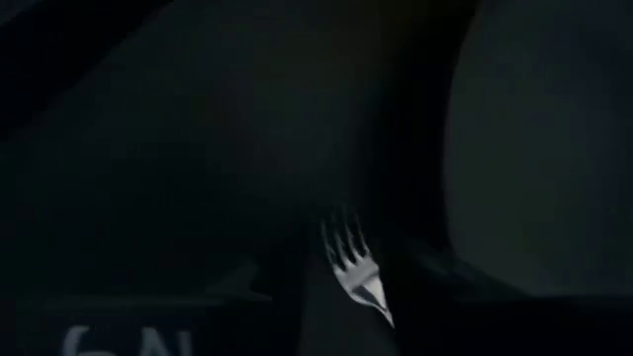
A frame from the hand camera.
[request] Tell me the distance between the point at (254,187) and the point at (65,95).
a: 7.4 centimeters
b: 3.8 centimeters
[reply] a
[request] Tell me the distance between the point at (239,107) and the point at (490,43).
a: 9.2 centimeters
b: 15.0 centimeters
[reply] b
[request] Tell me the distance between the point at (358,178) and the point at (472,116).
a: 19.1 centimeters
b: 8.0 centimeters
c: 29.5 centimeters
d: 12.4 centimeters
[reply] b
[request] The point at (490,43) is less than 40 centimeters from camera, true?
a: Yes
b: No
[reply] a
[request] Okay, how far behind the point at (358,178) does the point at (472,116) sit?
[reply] 2.5 centimeters
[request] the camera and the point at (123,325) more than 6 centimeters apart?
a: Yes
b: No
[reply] b
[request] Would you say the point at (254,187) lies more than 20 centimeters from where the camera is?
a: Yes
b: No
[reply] b
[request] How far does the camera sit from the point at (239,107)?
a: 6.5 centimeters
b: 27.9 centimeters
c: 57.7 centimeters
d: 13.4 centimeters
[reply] d
